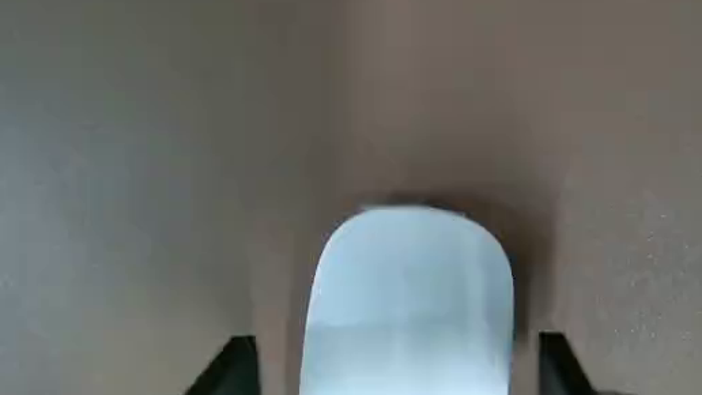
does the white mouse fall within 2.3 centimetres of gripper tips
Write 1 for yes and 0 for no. 1
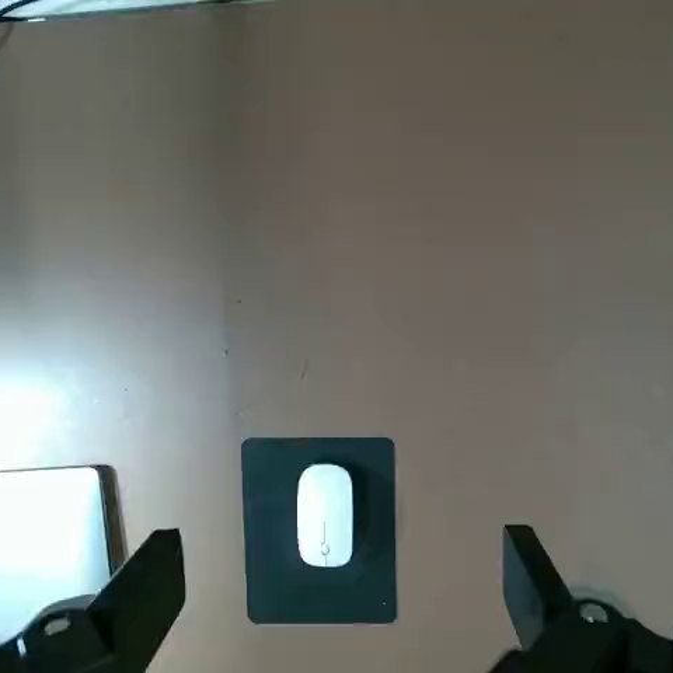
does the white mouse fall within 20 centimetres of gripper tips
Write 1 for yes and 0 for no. 0
